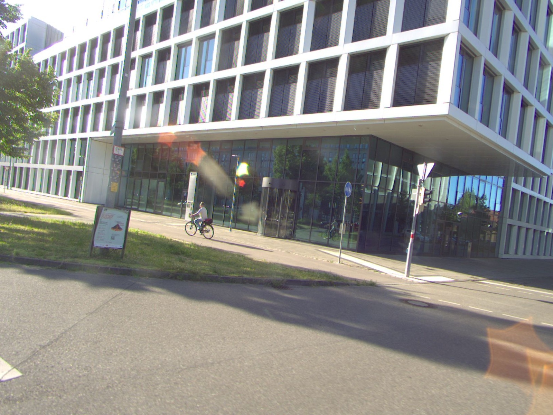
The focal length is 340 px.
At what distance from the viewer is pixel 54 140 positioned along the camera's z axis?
138 ft

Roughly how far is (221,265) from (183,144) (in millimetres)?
23678

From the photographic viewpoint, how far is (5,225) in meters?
11.4

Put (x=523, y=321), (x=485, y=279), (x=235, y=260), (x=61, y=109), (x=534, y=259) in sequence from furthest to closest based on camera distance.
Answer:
(x=61, y=109) > (x=534, y=259) > (x=485, y=279) > (x=235, y=260) > (x=523, y=321)

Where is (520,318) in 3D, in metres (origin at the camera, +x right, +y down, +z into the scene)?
(5.47, 2.39, 7.36)

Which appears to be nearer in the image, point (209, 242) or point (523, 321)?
point (523, 321)

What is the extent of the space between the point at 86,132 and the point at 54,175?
830 cm

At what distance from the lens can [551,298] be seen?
11.3 meters

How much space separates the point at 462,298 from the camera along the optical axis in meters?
9.20

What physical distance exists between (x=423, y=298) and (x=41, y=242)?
9696mm

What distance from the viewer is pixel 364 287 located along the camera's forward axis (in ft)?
29.7

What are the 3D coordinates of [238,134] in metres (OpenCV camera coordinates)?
(-2.55, -4.76, 23.54)

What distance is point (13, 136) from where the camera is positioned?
1850 centimetres

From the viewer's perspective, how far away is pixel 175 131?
26645mm

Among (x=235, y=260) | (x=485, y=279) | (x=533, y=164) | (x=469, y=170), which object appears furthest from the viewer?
(x=469, y=170)

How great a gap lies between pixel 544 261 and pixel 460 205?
1788 cm

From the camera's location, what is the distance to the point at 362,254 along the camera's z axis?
59.2 feet

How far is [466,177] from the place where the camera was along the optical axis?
26514 millimetres

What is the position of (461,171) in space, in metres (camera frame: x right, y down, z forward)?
(14.41, -2.68, 25.97)

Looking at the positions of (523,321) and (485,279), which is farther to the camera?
(485,279)

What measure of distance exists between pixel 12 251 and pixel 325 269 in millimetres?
8552

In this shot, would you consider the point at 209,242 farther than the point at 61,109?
No

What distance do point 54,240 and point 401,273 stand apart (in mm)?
11514
